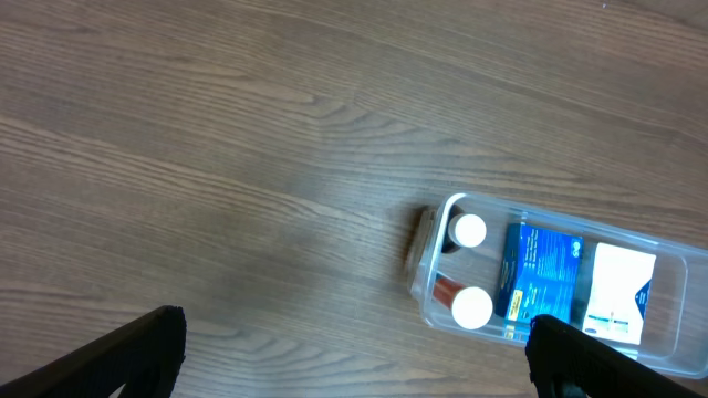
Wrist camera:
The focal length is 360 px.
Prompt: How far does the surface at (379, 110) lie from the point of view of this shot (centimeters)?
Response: 43.4 cm

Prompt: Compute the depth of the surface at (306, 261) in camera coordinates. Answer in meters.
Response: 0.413 m

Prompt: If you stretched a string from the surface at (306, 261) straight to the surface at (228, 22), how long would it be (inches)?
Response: 11.5 in

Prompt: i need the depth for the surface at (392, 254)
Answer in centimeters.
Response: 42.6 cm

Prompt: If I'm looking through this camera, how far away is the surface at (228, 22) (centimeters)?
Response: 41.6 cm

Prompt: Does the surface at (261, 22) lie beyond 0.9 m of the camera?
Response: No

